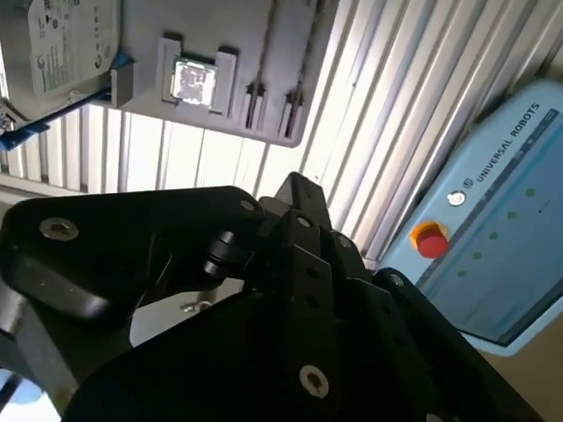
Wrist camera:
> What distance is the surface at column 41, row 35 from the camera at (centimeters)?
about 22.0 cm
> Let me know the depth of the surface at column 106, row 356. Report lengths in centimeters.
about 6.6 cm
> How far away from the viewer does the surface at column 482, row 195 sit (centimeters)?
about 36.2 cm
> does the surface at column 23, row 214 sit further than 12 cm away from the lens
nope
